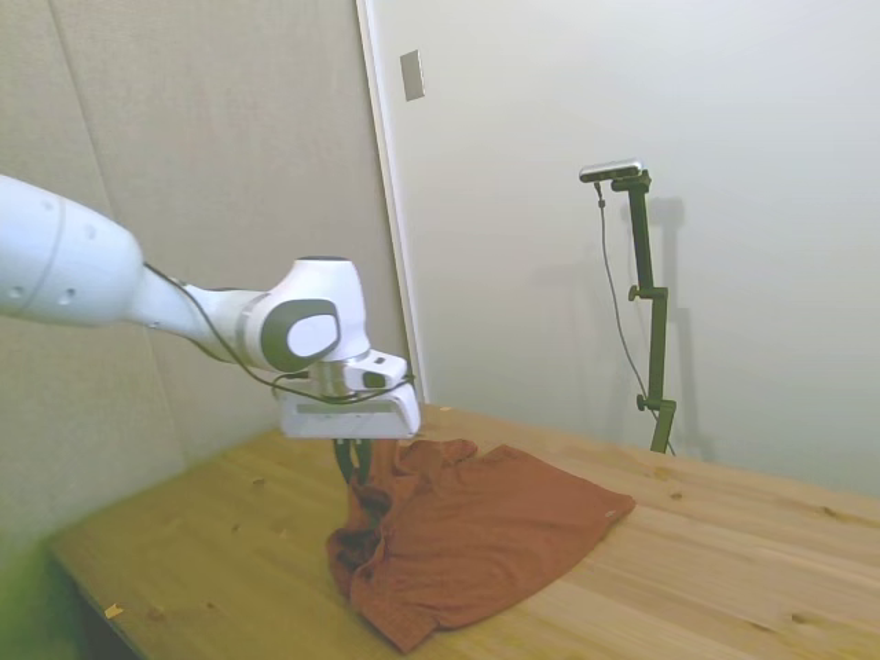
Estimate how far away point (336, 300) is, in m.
0.69
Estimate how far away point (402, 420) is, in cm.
74.1
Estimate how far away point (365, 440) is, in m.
0.77
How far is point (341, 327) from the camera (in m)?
0.70
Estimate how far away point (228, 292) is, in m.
0.70
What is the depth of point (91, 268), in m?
0.45
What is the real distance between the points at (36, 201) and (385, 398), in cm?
43.4
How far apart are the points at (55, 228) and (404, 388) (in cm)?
42.7
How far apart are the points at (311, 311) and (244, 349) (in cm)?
9.0
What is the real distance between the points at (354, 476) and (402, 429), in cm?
11.8
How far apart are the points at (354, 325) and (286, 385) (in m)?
0.15
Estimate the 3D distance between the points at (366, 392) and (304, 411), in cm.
10.5
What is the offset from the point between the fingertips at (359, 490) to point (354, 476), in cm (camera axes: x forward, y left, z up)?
-1.5, 0.6, 2.4
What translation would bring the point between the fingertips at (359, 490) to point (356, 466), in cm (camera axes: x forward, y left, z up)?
-2.4, 0.0, 4.1
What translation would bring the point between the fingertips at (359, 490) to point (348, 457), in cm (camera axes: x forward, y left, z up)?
-2.7, 1.2, 5.5
